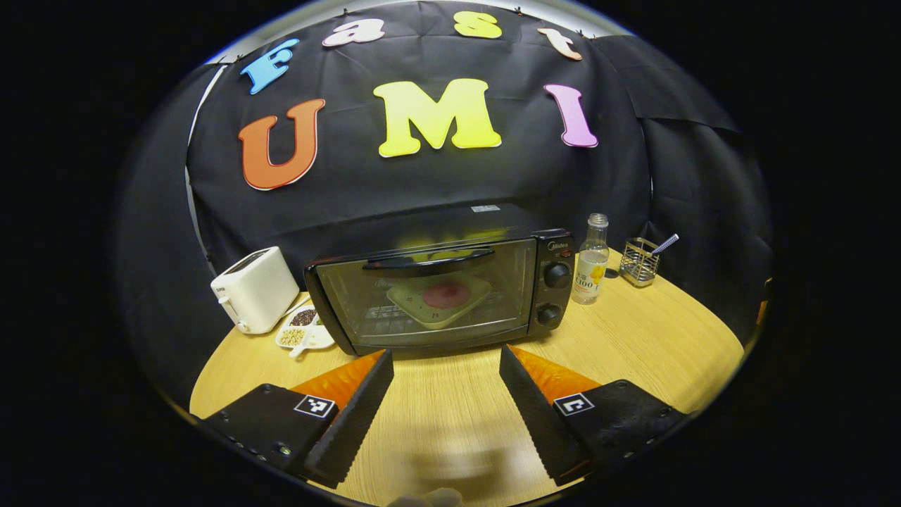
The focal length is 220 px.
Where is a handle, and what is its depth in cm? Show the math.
Position in the image: (398, 266)
Edge pixels: (374, 271), (489, 256)
Size in the image = √((489 − 374)² + (271 − 256)²) = 116 px
Real size ≈ 11.6 cm
Depth = focal length × real size / size in the image = 220 × 11.6 / 116 = 22.0 cm
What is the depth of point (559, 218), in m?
0.622
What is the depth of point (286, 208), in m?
0.482
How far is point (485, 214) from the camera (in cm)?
34.9
